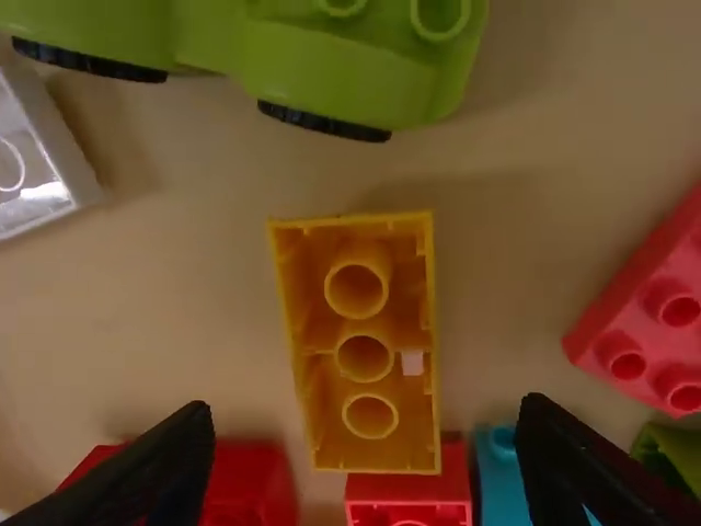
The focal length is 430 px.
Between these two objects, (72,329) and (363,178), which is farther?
(72,329)

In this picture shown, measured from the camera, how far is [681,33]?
0.085 metres

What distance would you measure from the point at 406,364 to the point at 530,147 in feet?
0.191

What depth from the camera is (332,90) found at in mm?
70

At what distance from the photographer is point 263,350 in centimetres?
12.6

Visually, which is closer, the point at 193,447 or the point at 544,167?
the point at 193,447

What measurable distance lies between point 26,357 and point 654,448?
19.4 cm

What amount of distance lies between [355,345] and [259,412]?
0.178 ft

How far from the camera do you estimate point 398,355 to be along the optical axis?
0.101 m

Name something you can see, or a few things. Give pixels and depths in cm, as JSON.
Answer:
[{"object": "yellow-orange block", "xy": [364, 343], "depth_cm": 10.1}, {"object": "white block", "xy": [38, 164], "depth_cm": 10.4}]

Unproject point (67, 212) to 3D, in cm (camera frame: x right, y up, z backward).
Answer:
(-7.2, 1.4, -10.5)

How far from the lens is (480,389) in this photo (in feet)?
0.396

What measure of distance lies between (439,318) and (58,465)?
0.495 feet

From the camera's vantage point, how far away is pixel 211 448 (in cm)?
8.7

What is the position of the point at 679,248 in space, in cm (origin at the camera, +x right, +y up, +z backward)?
(6.9, 0.4, -9.1)

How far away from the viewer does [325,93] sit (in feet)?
0.231

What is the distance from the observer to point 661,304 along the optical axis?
93 mm

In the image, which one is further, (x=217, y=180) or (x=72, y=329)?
(x=72, y=329)
